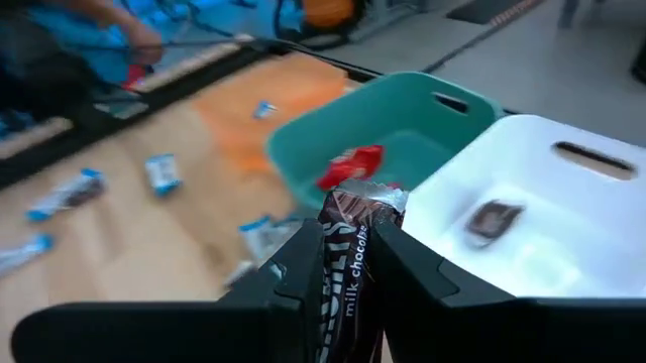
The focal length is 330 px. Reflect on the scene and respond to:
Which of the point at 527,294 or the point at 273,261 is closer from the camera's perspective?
the point at 273,261

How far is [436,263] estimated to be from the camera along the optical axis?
0.074 m

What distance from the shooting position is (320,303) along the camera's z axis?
8.1 cm

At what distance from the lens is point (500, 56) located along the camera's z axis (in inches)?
85.45

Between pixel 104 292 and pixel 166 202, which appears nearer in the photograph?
pixel 104 292

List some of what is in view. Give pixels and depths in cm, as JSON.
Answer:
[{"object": "dark bar", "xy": [347, 247], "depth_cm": 9.7}]

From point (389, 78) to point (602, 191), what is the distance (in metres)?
0.228

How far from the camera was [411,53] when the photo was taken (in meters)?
2.434

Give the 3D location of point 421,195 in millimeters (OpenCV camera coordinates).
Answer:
(75, 11, 248)

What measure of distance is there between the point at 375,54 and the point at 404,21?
69.7 centimetres

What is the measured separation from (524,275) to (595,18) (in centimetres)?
298.1

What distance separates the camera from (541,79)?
6.234 feet

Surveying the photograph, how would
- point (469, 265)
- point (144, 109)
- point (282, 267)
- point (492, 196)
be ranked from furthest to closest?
1. point (144, 109)
2. point (492, 196)
3. point (469, 265)
4. point (282, 267)

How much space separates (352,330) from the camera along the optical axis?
8.9 centimetres

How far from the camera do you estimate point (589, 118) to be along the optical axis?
159.6 cm

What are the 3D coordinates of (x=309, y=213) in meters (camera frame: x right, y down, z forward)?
(-0.012, 0.032, 0.319)

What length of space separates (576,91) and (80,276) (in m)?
2.238

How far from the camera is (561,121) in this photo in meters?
1.614
